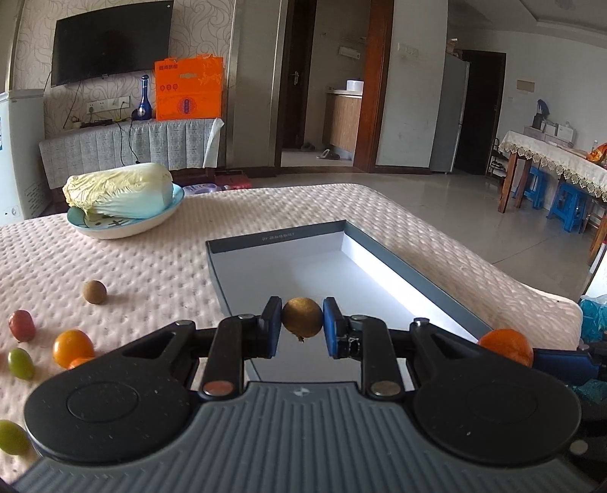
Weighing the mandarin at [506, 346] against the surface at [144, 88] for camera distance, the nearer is the mandarin at [506, 346].
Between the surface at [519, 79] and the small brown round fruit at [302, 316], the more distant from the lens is the surface at [519, 79].
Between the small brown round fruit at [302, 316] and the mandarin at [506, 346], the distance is 103 mm.
